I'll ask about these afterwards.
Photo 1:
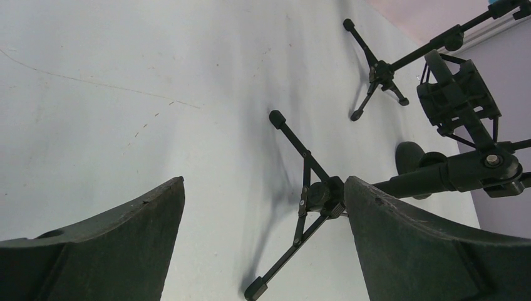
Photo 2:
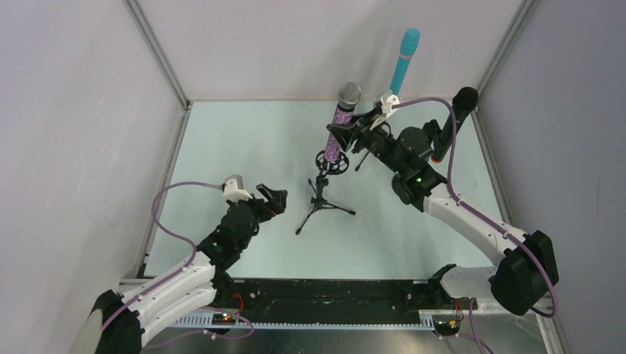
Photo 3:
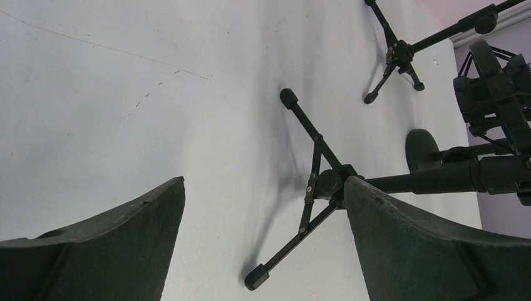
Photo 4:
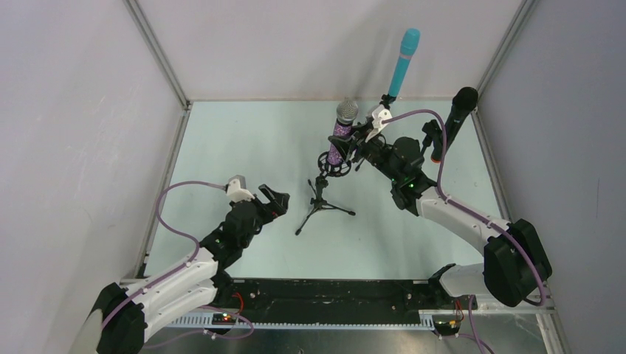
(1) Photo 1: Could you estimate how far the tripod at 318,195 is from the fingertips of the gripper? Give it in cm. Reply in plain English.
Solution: Something like 12.1 centimeters.
